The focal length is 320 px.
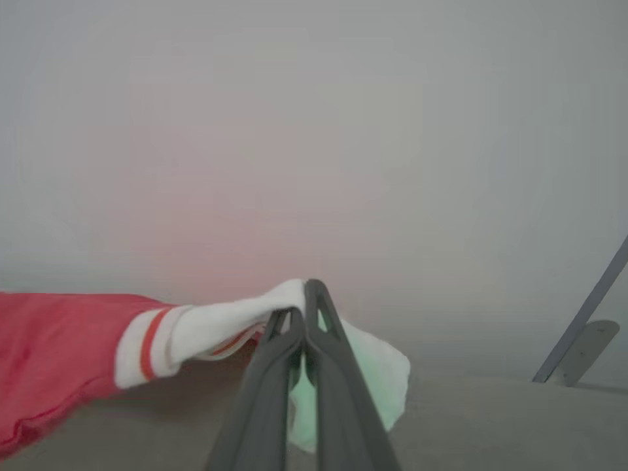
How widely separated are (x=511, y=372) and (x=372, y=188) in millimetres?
315

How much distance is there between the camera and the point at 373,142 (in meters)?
0.29

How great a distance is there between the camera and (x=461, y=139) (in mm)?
278

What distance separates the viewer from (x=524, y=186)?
0.29 meters

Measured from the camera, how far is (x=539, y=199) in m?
0.30

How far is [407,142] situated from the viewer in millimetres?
284

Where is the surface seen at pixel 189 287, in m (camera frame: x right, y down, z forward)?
(-0.166, 0.070, 0.423)

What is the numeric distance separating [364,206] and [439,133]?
92 millimetres

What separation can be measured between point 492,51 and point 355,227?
18.3 cm

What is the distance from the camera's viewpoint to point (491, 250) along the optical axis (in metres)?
0.33

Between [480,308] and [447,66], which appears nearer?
[447,66]

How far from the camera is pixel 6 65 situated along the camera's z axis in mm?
269

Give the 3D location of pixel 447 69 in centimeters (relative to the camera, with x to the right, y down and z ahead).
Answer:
(10.1, -12.6, 24.9)

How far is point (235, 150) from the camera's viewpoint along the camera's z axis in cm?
30.2

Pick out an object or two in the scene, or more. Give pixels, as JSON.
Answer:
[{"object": "rounded plate", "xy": [581, 352]}]

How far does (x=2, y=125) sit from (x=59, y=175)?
70mm
